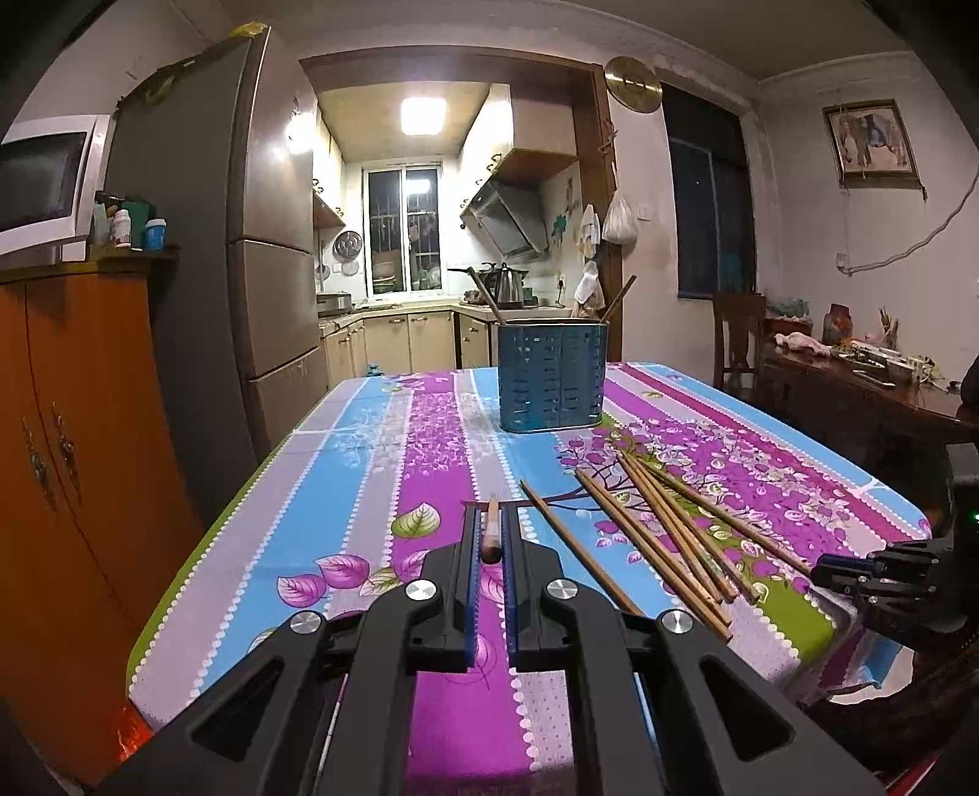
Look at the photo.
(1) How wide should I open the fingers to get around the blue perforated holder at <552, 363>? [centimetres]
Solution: Maybe 14.2 cm.
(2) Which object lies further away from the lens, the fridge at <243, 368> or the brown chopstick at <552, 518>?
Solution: The fridge, it's more distant.
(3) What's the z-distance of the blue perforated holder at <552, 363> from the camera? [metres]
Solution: Around 0.473 m.
